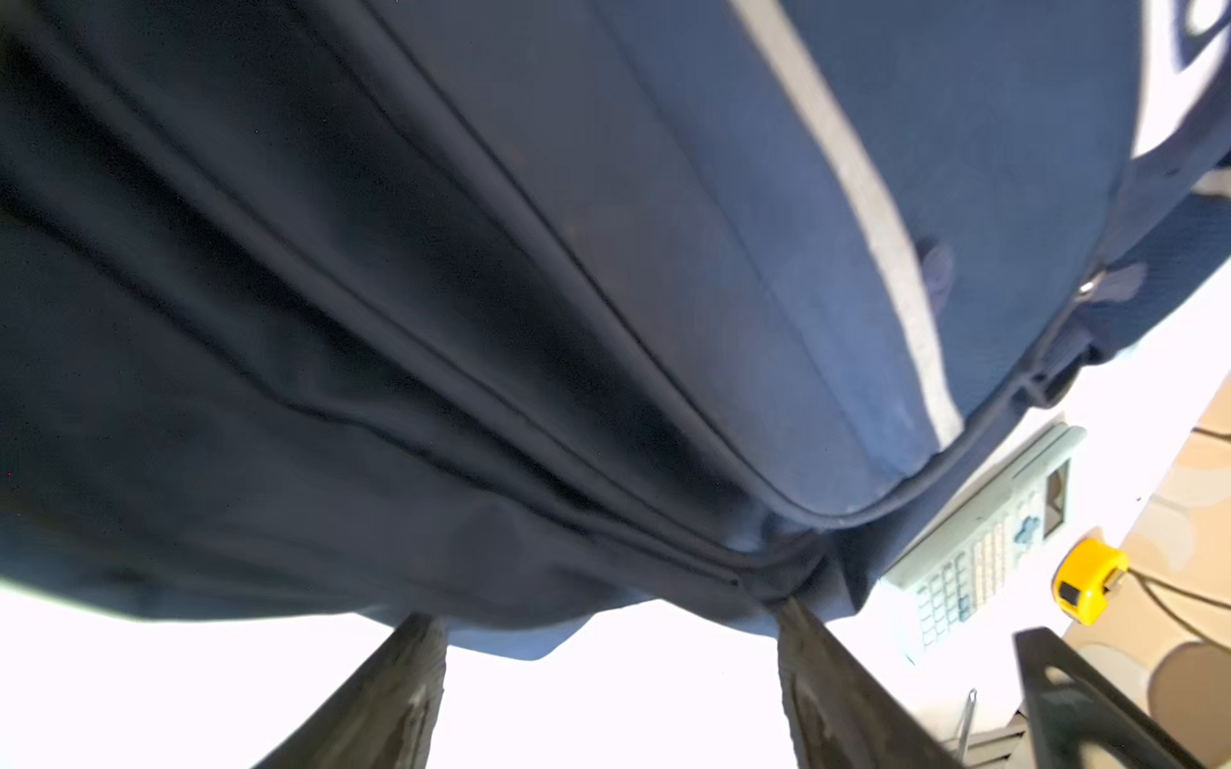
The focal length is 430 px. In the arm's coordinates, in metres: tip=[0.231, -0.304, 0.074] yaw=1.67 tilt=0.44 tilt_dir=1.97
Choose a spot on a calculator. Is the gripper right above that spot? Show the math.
Calculator: at (951, 575)
Going straight down, the gripper lands at: (532, 479)
Offset right in the image ≈ 0.239 m
Offset up in the image ≈ -0.106 m
Image right, in the arm's axes = (cos(yaw), sin(yaw)) = (cos(1.67), sin(1.67)) = (-0.099, 0.995)
Image up, in the arm's axes = (-sin(yaw), cos(yaw)) = (-0.995, -0.099)
Move = offset right · image right + offset up · image up = 0.239 · (-0.099, 0.995) + (-0.106) · (-0.995, -0.099) = (0.082, 0.248) m
New position = tip + move = (0.231, -0.304) + (0.082, 0.248) = (0.313, -0.056) m
Distance to move = √(0.082² + 0.248²) = 0.261 m
Lined up (within 0.02 m)? 0.261 ≥ 0.02, so no
